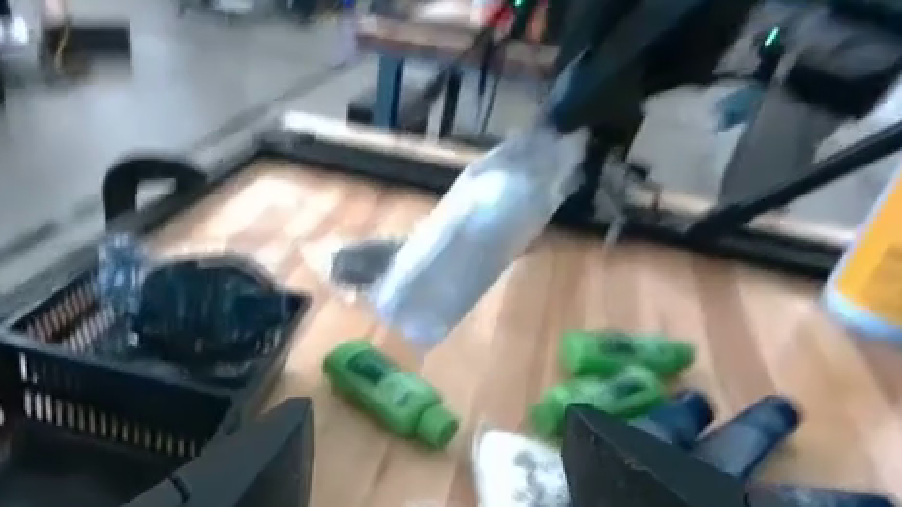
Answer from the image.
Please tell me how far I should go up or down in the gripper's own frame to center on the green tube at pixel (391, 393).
Move 12.2cm down.
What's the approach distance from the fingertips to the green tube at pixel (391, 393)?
It's 27.0cm.
